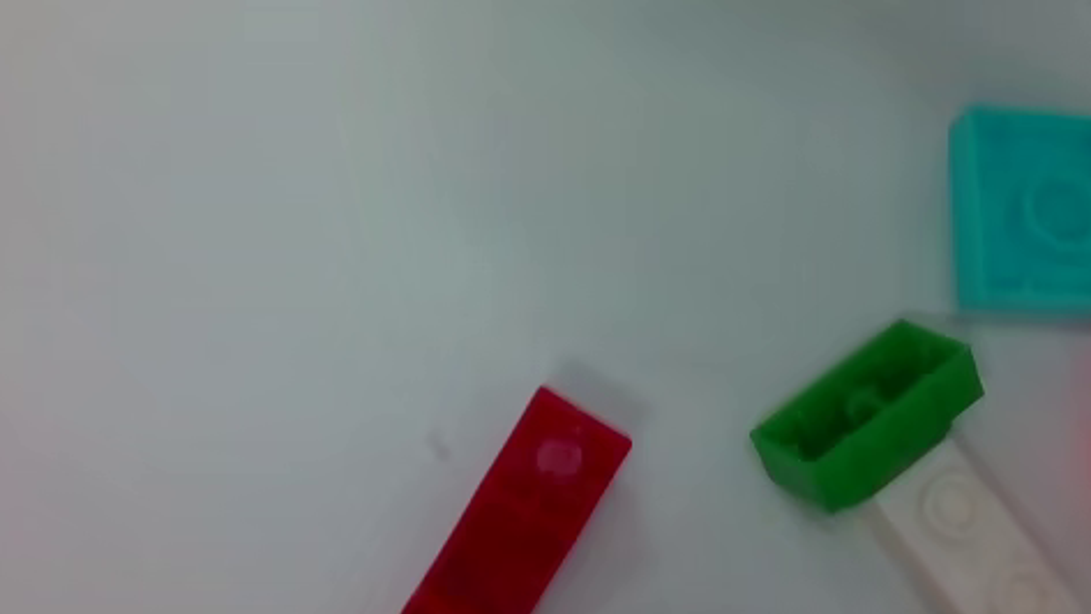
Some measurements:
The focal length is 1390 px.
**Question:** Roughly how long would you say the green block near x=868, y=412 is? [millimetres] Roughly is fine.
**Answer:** Approximately 34 mm.

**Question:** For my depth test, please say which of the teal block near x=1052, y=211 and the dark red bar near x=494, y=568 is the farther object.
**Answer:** The teal block, I'd say.

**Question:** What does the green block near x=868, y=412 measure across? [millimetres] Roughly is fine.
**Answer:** 19 mm, roughly.

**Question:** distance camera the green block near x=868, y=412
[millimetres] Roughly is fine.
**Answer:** I'd say 207 mm.

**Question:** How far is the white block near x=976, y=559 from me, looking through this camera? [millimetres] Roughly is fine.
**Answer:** Approximately 204 mm.

